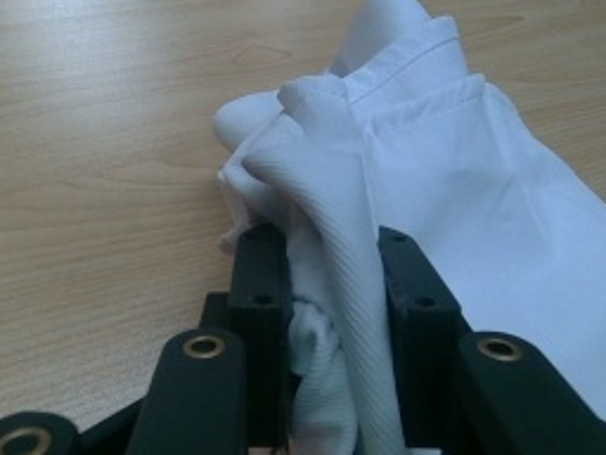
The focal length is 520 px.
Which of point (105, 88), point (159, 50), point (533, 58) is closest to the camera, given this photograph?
point (105, 88)

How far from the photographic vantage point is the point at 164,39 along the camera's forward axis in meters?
0.243

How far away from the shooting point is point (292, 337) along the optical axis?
0.288ft

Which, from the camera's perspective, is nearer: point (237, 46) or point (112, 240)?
point (112, 240)

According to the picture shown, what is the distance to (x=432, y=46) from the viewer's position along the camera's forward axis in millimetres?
169

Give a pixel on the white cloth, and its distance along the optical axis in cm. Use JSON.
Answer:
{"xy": [332, 245], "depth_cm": 8.7}

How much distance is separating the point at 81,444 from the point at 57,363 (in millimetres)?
93

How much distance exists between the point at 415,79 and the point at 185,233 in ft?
0.300

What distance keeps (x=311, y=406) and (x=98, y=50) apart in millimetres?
202

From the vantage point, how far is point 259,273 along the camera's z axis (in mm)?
87

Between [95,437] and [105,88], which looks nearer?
[95,437]

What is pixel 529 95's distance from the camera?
276 millimetres

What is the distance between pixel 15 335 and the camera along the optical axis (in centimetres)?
14.2

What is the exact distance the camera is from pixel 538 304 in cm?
17.9

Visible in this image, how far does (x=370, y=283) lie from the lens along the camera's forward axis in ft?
0.279

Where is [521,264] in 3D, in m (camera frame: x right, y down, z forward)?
(0.077, 0.013, 0.185)

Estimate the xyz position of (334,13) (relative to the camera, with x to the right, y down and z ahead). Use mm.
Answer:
(18, -120, 290)

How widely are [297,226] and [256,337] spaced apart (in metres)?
0.026
